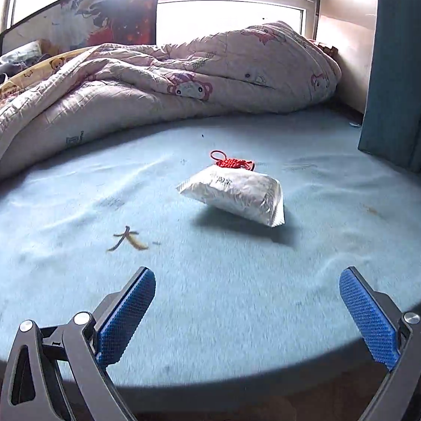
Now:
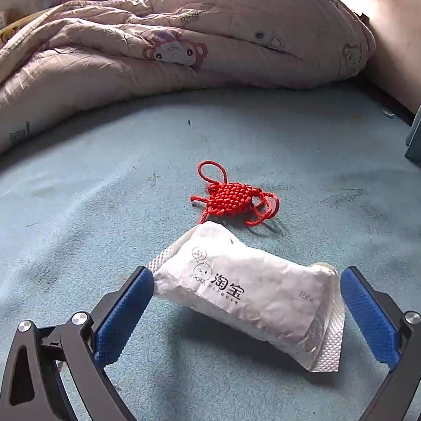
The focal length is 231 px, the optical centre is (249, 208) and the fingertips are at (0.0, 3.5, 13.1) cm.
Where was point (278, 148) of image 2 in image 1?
[261, 147]
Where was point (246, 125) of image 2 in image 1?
[241, 135]
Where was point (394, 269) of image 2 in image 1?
[328, 197]
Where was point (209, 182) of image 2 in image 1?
[216, 160]
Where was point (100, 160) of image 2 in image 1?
[145, 154]
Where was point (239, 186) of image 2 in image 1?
[233, 159]
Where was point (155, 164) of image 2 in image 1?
[183, 155]
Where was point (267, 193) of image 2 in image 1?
[249, 162]
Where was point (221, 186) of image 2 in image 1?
[223, 160]
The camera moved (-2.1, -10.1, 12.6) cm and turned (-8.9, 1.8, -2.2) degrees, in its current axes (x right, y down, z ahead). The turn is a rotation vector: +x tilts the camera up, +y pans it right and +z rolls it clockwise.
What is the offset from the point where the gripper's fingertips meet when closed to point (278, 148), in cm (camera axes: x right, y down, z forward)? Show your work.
Same point in image 1: (261, 147)
Lens distortion: small
Without the rotation = (261, 147) rotated by (8.9, -1.8, 2.2) degrees = (257, 107)
Parallax in y = 107 − 148 = -41 px
Pixels from centre = 107 − 208 = -101 px
Depth = (focal length × move down − pixels from centre × move ahead) ÷ parallax = (231 × (-10.1) − (-101) × 12.6) ÷ (-41) = (-2333.1 − (-1272.6)) ÷ (-41) = -1060.5 ÷ (-41) = 25.9 cm
Right of the camera ≈ 3.4 cm
Down from the camera ≈ -6.9 cm
Offset = (right, down, depth) − fingertips = (3.4, -6.9, 25.9) − (0.0, 3.5, 13.1) = (3.4, -10.4, 12.8) cm
Would the fingertips close on that exact spot? no
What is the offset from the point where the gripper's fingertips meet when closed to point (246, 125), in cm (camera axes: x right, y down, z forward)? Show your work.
Same point in image 1: (241, 135)
Lens distortion: small
Without the rotation = (241, 135) rotated by (8.9, -1.8, 2.2) degrees = (237, 93)
Parallax in y = 93 − 125 = -32 px
Pixels from centre = 93 − 208 = -115 px
Depth = (focal length × move down − pixels from centre × move ahead) ÷ parallax = (231 × (-10.1) − (-115) × 12.6) ÷ (-32) = (-2333.1 − (-1449)) ÷ (-32) = -884.1 ÷ (-32) = 27.6 cm
Right of the camera ≈ -0.4 cm
Down from the camera ≈ -10.3 cm
Offset = (right, down, depth) − fingertips = (-0.4, -10.3, 27.6) − (0.0, 3.5, 13.1) = (-0.4, -13.8, 14.5) cm
Would the fingertips close on that exact spot? no
